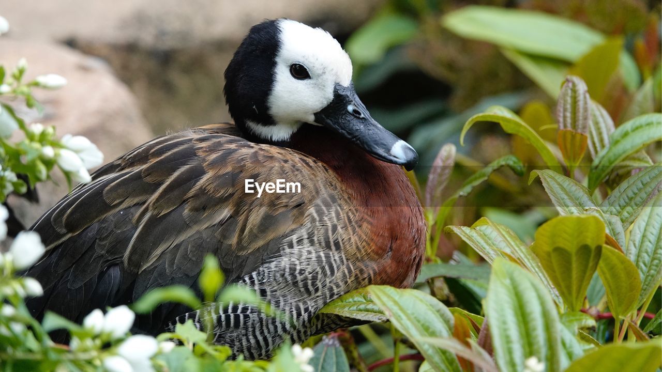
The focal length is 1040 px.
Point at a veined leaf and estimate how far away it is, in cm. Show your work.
Location: (502, 247)
Opposite edges: (448, 226), (562, 301)
Size in pixels = sqrt((562 - 448)^2 + (301 - 226)^2) = 136 px
Physical size ≈ 6.2 cm
Distance = focal length * physical size / size in pixels = 1040 * 6.2 / 136 = 47.4 cm
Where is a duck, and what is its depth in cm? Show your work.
Location: (243, 223)
Opposite edges: (28, 303), (402, 141)
Size in pixels = sqrt((402 - 28)^2 + (303 - 141)^2) = 408 px
Physical size ≈ 21.0 cm
Distance = focal length * physical size / size in pixels = 1040 * 21.0 / 408 = 53.5 cm
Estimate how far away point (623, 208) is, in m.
0.500
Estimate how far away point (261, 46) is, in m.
0.569
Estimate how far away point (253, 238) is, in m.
0.520
